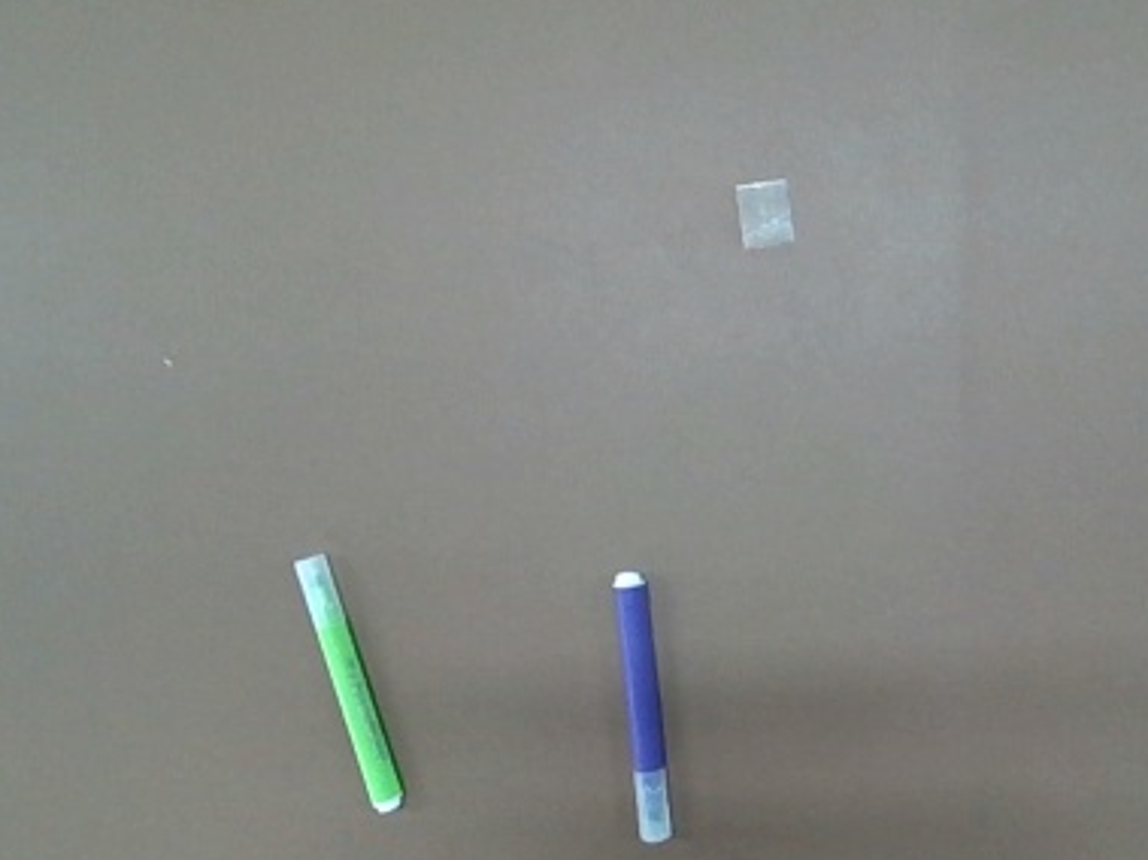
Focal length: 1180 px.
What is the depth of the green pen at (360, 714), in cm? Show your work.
True span ~ 13.0 cm
Edge pixels: (309, 559), (392, 809)
Apparent span = sqrt((392 - 309)**2 + (809 - 559)**2) = 263 px
Depth = focal length * true span / apparent span = 1180 * 13.0 / 263 = 58.3 cm
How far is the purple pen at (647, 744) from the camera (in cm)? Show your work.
True span ~ 13.3 cm
Edge pixels: (629, 572), (657, 840)
Apparent span = sqrt((657 - 629)**2 + (840 - 572)**2) = 269 px
Depth = focal length * true span / apparent span = 1180 * 13.3 / 269 = 58.3 cm
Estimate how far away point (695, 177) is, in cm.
54.4
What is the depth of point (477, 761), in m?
0.58
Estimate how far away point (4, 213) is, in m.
0.57
